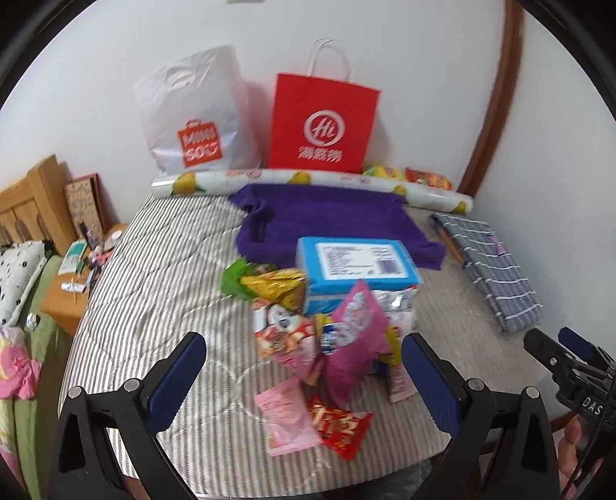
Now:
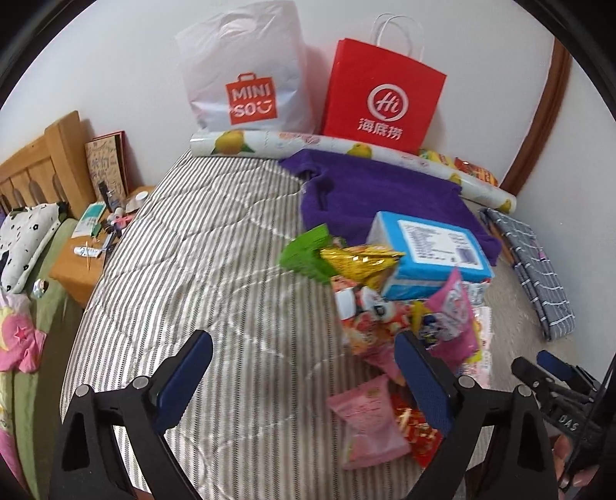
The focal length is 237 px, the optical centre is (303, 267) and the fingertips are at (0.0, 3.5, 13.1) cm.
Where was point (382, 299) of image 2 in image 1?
[287, 314]
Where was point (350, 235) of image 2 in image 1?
[280, 260]
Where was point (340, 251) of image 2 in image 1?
[257, 277]
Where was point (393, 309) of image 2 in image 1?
[298, 321]
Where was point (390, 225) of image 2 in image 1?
[307, 249]
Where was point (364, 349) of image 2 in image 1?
[274, 355]
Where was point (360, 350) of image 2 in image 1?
[272, 356]
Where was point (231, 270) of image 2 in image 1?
[182, 298]
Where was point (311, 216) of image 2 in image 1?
[244, 248]
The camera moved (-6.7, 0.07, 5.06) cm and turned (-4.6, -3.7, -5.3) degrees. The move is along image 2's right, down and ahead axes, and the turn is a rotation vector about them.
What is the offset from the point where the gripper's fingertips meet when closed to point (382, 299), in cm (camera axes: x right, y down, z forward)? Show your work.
In image 1: (287, 314)
Lens distortion: small
With the camera's turn undone = (287, 314) rotated by (4.6, 3.7, 5.3) degrees = (299, 293)
Shift in x = 299 - 382 = -83 px
Pixels from centre = 299 - 303 = -4 px
Depth = (focal length * move right - pixels from centre * move ahead) / shift = (237 * (-6.7) - (-4) * 5.06) / (-83) = (-1587.9 - (-20.24)) / (-83) = -1567.66 / (-83) = 18.9 cm
Right of the camera ~ 6.5 cm
Down from the camera ~ 2.7 cm
Offset = (right, down, depth) - fingertips = (6.5, 2.7, 18.9) - (0.0, 3.5, 13.1) = (6.5, -0.8, 5.8) cm
Between the fingers? no
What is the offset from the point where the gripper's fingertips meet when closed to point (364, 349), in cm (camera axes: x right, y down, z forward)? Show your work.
In image 1: (274, 355)
Lens distortion: too large to triangulate
Depth by eye ~ 15.9 cm
Right of the camera ~ 4.4 cm
Down from the camera ~ 5.9 cm
Offset = (right, down, depth) - fingertips = (4.4, 5.9, 15.9) - (0.0, 3.5, 13.1) = (4.4, 2.4, 2.8) cm
Between the fingers? no
